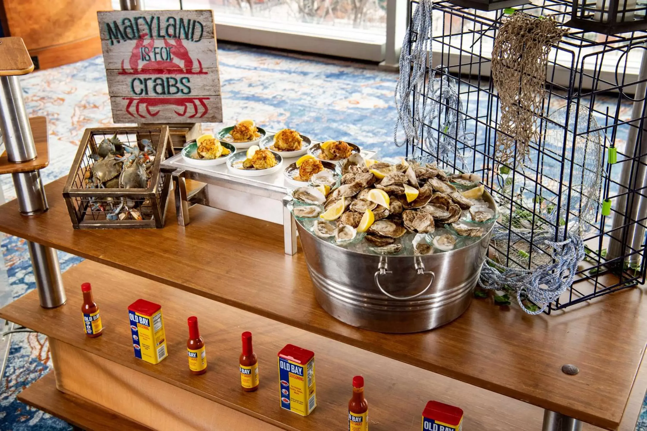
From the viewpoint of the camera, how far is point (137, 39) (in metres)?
1.93

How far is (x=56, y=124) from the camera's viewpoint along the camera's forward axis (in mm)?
4449

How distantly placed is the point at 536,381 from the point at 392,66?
4.38 metres

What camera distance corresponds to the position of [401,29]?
5.33m

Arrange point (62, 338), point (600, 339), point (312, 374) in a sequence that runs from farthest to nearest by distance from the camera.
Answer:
point (62, 338), point (312, 374), point (600, 339)

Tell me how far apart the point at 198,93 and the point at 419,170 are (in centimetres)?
88

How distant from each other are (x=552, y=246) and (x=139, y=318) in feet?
3.27

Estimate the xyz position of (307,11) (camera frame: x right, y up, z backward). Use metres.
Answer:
(-0.14, 1.78, -5.80)

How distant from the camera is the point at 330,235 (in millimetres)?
1229

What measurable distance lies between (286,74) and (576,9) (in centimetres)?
426

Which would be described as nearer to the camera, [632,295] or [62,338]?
[632,295]

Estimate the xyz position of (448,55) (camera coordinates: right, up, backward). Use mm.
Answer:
(296, 379, -1568)

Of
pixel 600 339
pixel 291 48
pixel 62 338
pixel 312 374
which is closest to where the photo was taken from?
pixel 600 339

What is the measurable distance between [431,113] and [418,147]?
0.09 metres

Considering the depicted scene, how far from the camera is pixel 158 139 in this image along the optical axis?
194 centimetres

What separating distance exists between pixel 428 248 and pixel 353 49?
453 centimetres

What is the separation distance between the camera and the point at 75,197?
172cm

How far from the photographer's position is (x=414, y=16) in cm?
150

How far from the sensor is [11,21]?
5324 mm

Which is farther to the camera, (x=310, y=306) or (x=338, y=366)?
(x=338, y=366)

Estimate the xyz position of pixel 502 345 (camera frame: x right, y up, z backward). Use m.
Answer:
(0.34, -0.25, -1.28)

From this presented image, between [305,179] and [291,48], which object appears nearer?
[305,179]

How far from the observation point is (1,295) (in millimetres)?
2400
